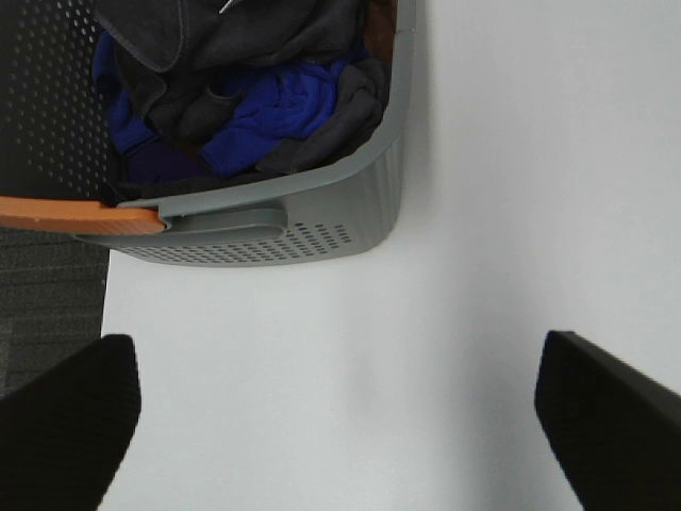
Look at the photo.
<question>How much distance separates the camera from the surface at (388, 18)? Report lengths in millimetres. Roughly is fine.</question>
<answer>434 mm</answer>
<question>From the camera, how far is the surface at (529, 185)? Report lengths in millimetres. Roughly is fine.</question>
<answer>416 mm</answer>
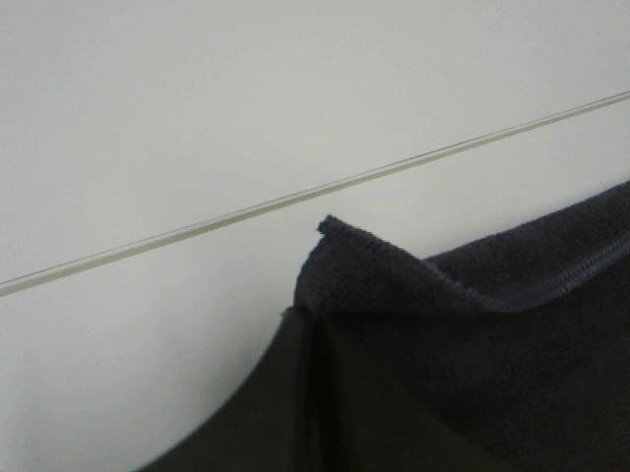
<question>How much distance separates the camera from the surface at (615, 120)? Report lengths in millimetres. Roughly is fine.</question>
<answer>232 mm</answer>
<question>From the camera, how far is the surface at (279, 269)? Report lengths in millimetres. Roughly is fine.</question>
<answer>185 mm</answer>
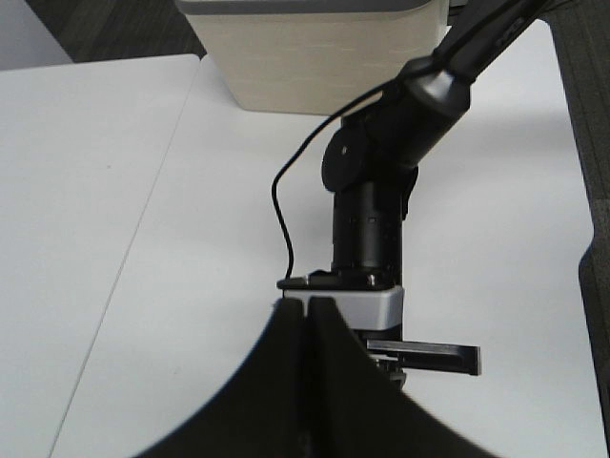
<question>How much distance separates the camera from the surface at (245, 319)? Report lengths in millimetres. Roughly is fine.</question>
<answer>581 mm</answer>
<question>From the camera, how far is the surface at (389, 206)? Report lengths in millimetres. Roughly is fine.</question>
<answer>403 mm</answer>
